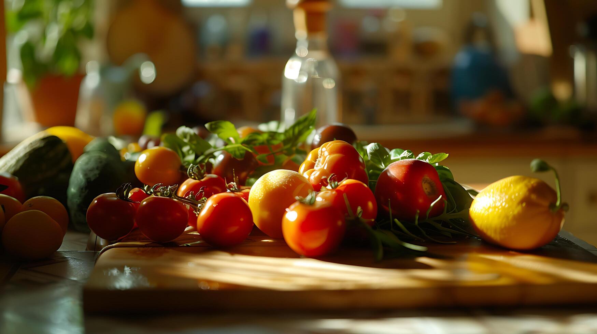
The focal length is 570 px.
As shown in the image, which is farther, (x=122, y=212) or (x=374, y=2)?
(x=374, y=2)

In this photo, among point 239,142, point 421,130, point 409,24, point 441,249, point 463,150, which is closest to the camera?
point 441,249

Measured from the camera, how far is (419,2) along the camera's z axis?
2.79 metres

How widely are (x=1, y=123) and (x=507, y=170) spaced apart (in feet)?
5.95

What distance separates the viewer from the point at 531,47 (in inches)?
102

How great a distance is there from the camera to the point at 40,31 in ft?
7.30

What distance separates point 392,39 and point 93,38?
4.35 ft

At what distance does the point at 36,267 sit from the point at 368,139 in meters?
1.45

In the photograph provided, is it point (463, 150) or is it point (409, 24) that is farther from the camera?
point (409, 24)

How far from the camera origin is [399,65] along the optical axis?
8.68 feet

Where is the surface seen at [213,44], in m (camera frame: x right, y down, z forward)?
(-0.39, -0.56, 2.58)

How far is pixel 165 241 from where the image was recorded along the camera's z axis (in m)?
0.70

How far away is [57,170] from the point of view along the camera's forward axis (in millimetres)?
922

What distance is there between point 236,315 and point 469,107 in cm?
210

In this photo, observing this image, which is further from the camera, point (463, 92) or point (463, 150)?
point (463, 92)

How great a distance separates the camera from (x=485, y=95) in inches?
100

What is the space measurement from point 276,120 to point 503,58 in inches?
45.8

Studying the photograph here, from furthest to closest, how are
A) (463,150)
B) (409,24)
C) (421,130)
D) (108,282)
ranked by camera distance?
(409,24), (421,130), (463,150), (108,282)

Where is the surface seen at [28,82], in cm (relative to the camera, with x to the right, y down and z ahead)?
(-103, -32, 216)

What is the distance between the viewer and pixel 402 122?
2672mm

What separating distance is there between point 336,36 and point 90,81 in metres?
1.15

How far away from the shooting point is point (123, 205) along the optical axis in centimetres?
71

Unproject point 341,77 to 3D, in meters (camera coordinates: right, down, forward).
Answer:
(0.20, -0.42, 2.66)
